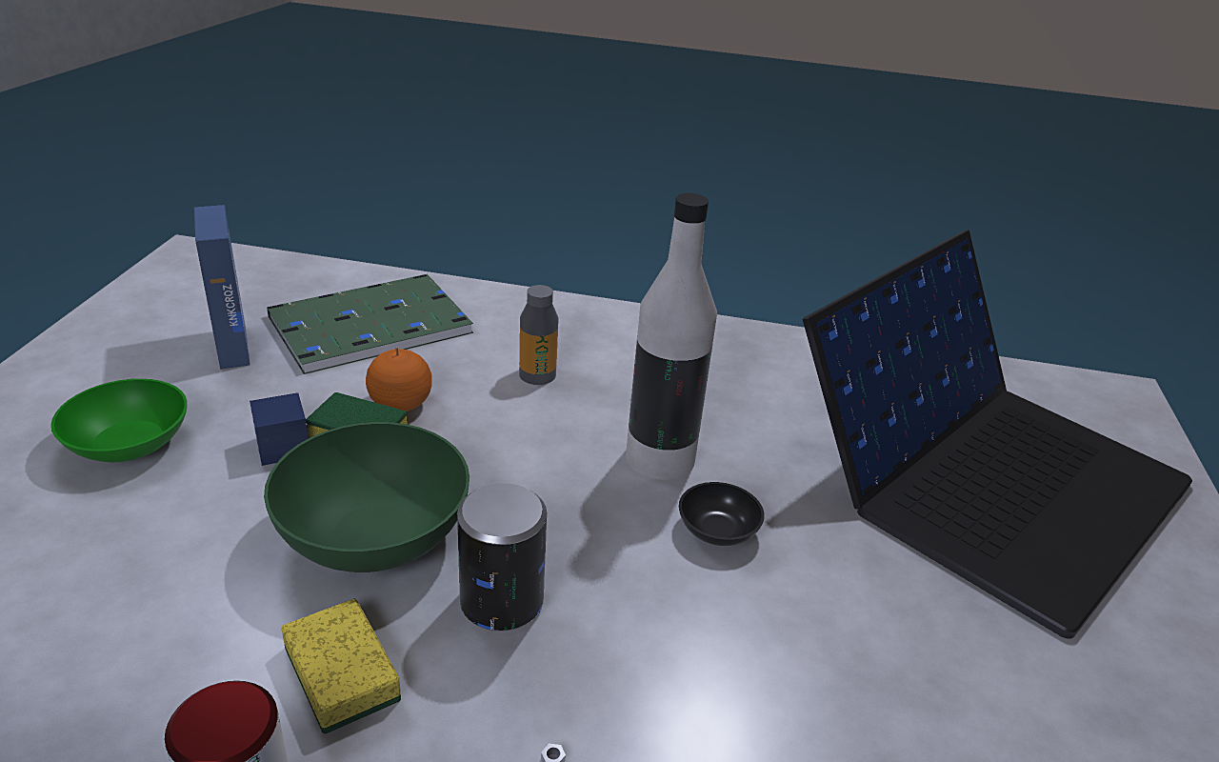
Q1. Taking depth into account, what's the distance between the can at (501, 555) and the box at (221, 286)? A rough figure will do.
A1. Close to 52 cm.

Q2. Taking depth into account, what's the distance between the sponge at (341, 665) and the bowl at (120, 419)? A rough figure will do.
A2. Close to 45 cm.

Q3. Taking depth into account, what's the distance between point (266, 729) and point (1119, 551)? A rough figure will do.
A3. Close to 80 cm.

Q4. Taking depth into account, what's the distance between point (269, 425) and point (137, 161)? A rough figure will do.
A4. Close to 280 cm.

Q5. Taking depth into account, what's the distance between point (811, 399) and point (282, 379)? A rough figure will do.
A5. Close to 63 cm.

Q6. Give me the depth of point (966, 446). A rough figure will do.
A6. 106 cm from the camera.

Q7. depth from camera for the can at (501, 555)
A rough figure will do.
A7. It's roughly 76 cm from the lens.

Q8. What's the additional depth of the box at (221, 286) compared with point (266, 729)? A rough figure will do.
A8. My estimate is 48 cm.

